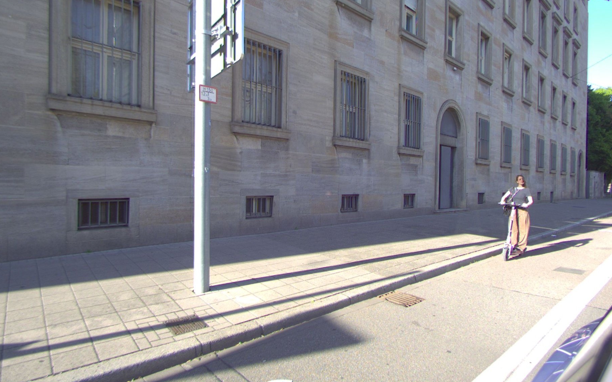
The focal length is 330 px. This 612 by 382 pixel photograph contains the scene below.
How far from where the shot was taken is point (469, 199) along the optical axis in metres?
16.0

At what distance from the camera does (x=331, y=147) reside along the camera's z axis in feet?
31.9

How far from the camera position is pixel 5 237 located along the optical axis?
5069mm

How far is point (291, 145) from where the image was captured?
28.7ft

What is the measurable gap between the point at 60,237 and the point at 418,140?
11.6 m

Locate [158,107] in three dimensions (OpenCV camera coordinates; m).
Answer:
(-2.90, -1.60, 6.50)

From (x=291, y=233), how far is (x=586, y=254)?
255 inches

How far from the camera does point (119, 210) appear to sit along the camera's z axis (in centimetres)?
624

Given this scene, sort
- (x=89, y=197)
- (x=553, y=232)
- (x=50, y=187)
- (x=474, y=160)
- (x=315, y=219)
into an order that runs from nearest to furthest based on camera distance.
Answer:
1. (x=50, y=187)
2. (x=89, y=197)
3. (x=315, y=219)
4. (x=553, y=232)
5. (x=474, y=160)

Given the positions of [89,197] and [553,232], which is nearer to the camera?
[89,197]

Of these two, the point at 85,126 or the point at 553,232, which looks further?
the point at 553,232

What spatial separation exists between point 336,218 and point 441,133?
6943mm

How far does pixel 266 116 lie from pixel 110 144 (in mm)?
3716

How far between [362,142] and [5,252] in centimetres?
872

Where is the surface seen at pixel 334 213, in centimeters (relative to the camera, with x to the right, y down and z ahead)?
(85, 65, 991)

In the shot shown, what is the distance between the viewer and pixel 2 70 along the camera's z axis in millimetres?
4971

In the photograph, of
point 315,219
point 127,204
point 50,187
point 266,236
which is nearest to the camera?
point 50,187

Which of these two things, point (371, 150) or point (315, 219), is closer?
point (315, 219)

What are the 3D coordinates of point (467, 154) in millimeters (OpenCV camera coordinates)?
(7486, -1619, 15576)

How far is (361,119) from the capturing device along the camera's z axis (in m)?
10.7

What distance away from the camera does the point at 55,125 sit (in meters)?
5.41

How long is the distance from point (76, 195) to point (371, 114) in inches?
332

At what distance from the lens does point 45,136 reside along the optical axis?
5341 mm
